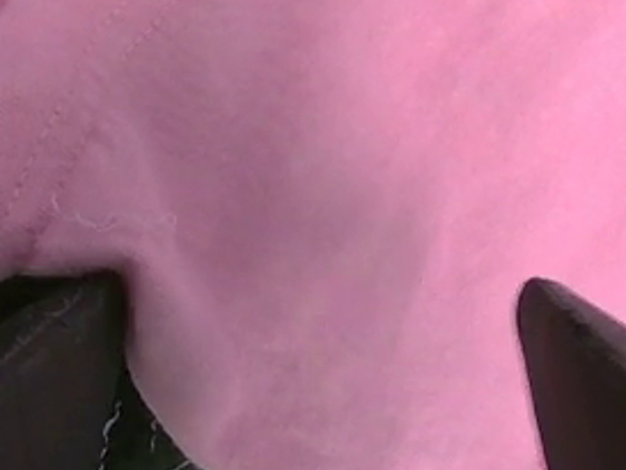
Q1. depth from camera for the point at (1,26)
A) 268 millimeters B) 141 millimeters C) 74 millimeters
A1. B) 141 millimeters

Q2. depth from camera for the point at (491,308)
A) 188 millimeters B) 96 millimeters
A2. A) 188 millimeters

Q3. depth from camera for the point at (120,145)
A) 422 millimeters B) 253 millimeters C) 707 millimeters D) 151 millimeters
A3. D) 151 millimeters

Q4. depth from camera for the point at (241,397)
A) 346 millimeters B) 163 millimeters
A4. B) 163 millimeters

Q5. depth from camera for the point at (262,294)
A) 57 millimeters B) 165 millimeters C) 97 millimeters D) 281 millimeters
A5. B) 165 millimeters

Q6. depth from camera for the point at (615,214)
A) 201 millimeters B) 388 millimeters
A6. A) 201 millimeters

